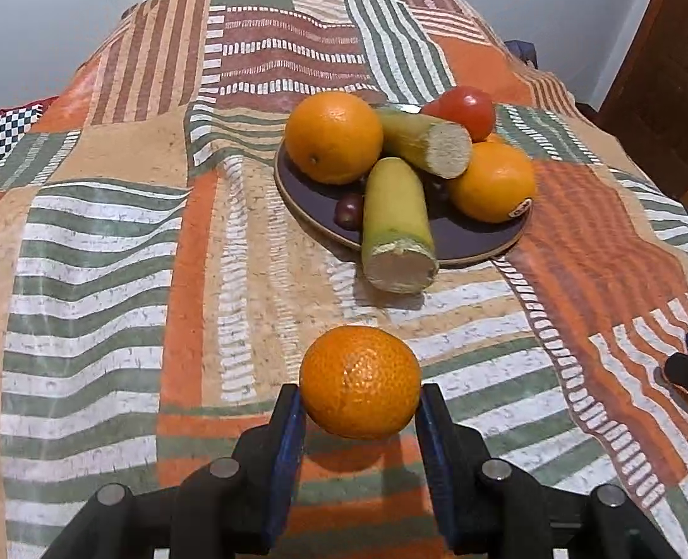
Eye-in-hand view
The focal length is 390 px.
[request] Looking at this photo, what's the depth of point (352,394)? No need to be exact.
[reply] About 10 centimeters.
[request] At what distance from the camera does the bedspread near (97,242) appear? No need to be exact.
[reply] It's about 22 centimeters away.
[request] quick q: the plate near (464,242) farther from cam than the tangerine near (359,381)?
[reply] Yes
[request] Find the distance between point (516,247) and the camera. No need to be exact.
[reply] I'd estimate 24 centimeters.
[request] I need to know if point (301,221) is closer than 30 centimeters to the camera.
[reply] Yes
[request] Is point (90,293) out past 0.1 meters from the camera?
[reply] Yes
